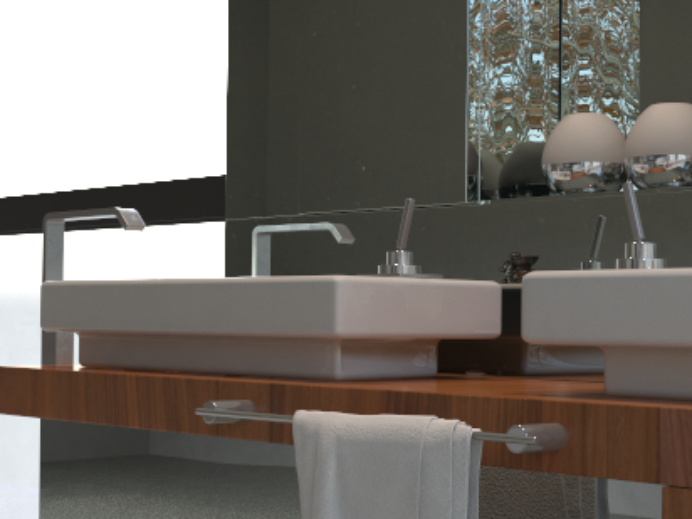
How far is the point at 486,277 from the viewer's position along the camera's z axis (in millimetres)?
2375

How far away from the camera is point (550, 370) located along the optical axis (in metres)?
2.28

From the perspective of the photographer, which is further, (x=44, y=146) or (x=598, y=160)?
(x=44, y=146)

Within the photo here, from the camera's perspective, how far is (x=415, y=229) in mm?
2487

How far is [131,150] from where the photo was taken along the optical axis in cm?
563

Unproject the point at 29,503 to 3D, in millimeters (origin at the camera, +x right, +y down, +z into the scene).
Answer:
(-2118, 1629, 9823)

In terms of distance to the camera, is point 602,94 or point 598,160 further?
point 602,94

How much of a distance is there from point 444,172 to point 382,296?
40 cm

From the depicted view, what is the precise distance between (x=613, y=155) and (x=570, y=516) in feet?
2.45

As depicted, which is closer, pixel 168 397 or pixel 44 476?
pixel 168 397

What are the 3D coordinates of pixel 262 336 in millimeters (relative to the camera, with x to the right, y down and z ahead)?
(-121, 112, 2150)

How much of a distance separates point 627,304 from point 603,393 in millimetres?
193

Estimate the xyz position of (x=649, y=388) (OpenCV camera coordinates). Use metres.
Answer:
(0.35, 0.15, 1.73)

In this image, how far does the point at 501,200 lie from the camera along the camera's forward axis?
93.5 inches

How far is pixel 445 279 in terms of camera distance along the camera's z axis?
2196 mm

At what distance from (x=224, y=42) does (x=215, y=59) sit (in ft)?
0.22

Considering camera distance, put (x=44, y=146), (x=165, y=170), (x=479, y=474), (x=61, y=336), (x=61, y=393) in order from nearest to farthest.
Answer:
(x=479, y=474) → (x=61, y=393) → (x=61, y=336) → (x=165, y=170) → (x=44, y=146)

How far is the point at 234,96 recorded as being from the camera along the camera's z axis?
9.31ft

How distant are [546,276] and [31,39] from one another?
4.64 metres

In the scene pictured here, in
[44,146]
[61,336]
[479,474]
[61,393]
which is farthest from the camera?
[44,146]

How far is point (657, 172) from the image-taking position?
219cm

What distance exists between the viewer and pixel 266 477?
6.91 ft

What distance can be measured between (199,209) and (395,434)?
1.37m
